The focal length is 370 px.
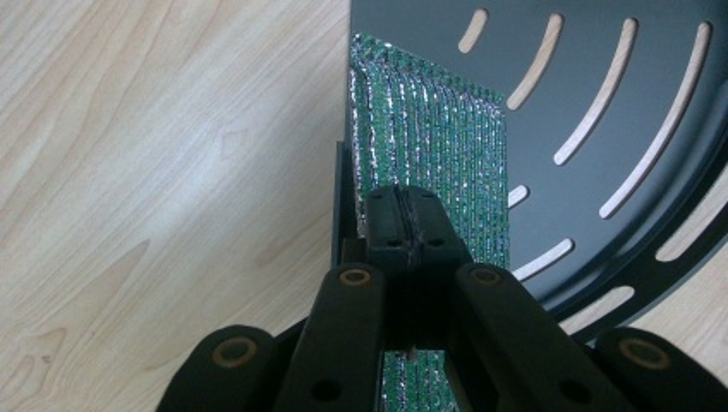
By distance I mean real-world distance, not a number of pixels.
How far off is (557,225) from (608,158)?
0.05 meters

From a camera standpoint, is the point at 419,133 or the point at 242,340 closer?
the point at 242,340

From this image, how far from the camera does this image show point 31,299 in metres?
0.21

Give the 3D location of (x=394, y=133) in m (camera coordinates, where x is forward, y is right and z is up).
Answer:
(0.135, 0.011, 0.027)

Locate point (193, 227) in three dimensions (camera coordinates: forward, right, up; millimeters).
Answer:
(210, -96, -12)

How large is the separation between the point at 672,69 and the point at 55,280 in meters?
0.36

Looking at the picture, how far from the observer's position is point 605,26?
201mm

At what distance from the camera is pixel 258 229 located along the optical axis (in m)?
0.21

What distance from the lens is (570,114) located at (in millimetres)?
204

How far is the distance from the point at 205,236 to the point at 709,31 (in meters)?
0.30

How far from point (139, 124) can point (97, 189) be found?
0.04m

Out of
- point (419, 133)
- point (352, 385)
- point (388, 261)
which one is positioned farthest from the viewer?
point (419, 133)

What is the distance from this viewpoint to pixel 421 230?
0.09 meters

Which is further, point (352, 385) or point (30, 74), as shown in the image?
point (30, 74)

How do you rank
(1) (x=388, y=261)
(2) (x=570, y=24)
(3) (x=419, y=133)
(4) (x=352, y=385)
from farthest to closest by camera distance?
1. (2) (x=570, y=24)
2. (3) (x=419, y=133)
3. (1) (x=388, y=261)
4. (4) (x=352, y=385)

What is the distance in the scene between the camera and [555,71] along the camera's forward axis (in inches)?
7.97

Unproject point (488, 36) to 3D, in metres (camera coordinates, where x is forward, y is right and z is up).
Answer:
(0.201, 0.067, 0.092)

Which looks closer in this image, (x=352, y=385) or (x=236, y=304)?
(x=352, y=385)

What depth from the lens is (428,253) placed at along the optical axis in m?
0.08

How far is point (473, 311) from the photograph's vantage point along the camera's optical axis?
0.215 ft

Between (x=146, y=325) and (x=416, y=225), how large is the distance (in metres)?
0.20

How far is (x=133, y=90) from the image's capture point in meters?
0.20

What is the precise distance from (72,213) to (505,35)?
0.26 meters
